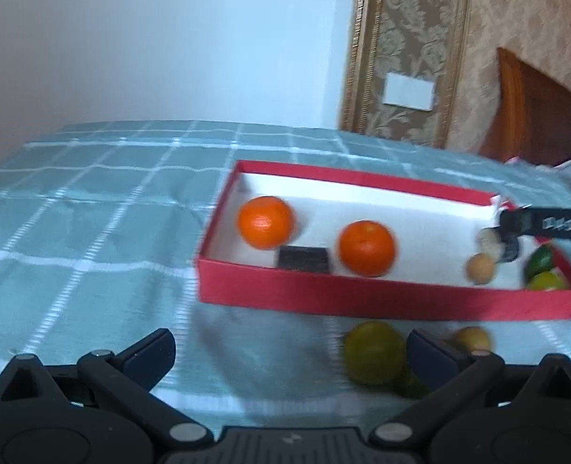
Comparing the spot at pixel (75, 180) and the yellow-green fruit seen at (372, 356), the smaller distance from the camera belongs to the yellow-green fruit seen at (372, 356).
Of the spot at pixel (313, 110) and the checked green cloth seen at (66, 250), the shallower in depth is the checked green cloth seen at (66, 250).
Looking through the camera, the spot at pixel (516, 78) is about 38.2 in away.
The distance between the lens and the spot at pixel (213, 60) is 31.7 in.
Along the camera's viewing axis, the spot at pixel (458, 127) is 43.1 in out.
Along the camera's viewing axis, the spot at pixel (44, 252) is 9.4 in out.
